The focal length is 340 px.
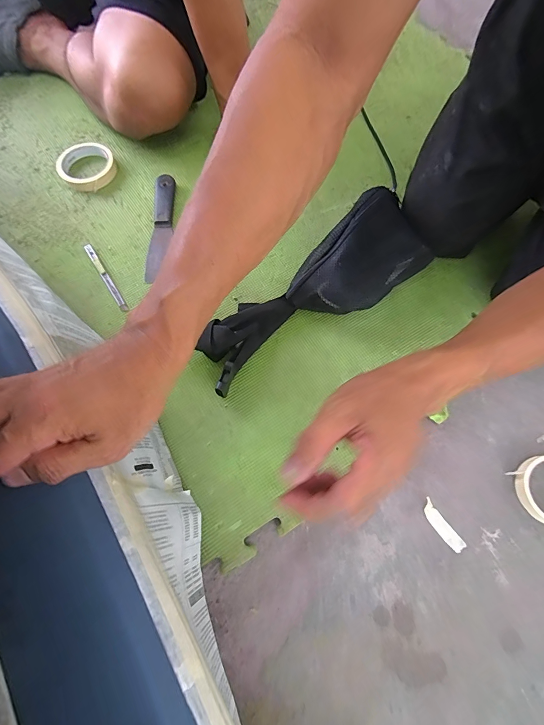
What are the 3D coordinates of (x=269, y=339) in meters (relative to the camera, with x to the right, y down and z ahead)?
(-0.004, -0.034, 0.493)

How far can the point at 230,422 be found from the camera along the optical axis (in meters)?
0.449

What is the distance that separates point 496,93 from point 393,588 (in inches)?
23.24

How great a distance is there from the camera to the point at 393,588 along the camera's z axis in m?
0.408

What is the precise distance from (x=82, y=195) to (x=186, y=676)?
2.192ft

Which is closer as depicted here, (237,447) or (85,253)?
(237,447)

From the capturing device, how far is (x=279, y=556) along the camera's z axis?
422 mm

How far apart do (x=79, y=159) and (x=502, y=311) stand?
70.1 centimetres

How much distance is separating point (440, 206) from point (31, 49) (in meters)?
0.807

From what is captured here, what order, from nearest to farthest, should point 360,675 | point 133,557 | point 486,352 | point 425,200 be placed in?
point 133,557, point 486,352, point 360,675, point 425,200

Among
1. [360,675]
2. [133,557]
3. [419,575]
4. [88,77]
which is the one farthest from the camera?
[88,77]

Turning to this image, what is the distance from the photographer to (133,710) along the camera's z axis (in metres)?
0.196

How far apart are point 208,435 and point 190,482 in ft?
0.201

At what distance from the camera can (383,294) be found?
0.470m

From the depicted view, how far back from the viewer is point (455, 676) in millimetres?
380

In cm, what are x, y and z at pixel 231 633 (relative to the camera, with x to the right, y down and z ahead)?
(-4.7, 31.5, 39.6)

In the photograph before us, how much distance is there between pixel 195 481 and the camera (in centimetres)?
42.4

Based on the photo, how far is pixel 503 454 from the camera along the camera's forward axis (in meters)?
0.466

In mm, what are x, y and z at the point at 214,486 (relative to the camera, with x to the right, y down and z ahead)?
(-72, 154, 423)

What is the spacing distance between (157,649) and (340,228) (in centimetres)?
47.1

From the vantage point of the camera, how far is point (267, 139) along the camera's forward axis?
0.225 m

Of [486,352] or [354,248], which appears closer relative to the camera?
[486,352]
